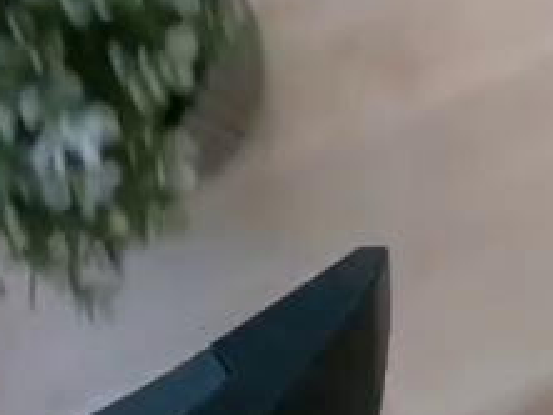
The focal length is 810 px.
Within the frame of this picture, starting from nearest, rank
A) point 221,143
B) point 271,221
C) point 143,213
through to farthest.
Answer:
1. point 143,213
2. point 221,143
3. point 271,221

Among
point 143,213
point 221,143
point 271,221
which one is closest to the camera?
point 143,213

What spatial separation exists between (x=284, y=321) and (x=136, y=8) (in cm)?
13.1

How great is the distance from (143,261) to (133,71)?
0.188 metres

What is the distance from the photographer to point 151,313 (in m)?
0.383

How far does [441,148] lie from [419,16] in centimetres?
6.2

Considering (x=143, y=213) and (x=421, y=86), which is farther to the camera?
(x=421, y=86)

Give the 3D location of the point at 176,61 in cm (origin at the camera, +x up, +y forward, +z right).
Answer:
(3.6, 20.9, -2.3)

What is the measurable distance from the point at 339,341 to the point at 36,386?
0.331 metres

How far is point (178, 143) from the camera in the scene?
0.222 m

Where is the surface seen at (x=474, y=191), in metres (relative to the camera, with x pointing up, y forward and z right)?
(0.007, 0.362, 0.089)

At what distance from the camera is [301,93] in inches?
14.70

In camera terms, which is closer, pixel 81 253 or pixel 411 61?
pixel 81 253

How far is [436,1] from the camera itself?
364 millimetres

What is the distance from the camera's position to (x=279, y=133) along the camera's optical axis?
0.375 m

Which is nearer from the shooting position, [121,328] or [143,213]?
[143,213]

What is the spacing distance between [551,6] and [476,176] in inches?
3.46

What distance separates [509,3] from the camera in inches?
14.16

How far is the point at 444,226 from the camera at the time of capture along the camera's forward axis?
1.195 ft

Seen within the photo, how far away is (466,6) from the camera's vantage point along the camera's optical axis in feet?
1.189

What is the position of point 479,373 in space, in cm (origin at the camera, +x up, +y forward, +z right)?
(-7.6, 36.2, 9.1)

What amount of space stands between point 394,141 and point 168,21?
0.587ft

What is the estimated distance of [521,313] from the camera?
0.359m
